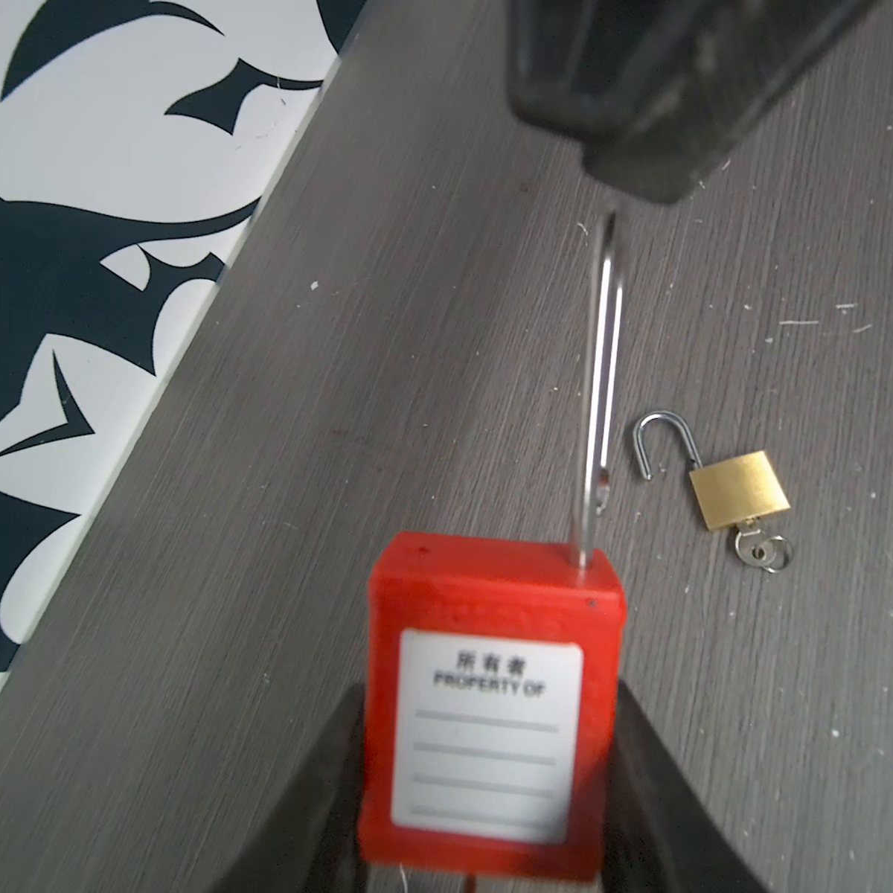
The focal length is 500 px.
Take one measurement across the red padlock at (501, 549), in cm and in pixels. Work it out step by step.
Real size ≈ 3.6 cm
Endpoints: (388, 545), (603, 554)
Apparent size = sqrt((603 - 388)^2 + (554 - 545)^2) = 215 px
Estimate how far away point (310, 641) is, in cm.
28.7
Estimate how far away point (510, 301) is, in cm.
32.4
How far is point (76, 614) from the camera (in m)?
0.361
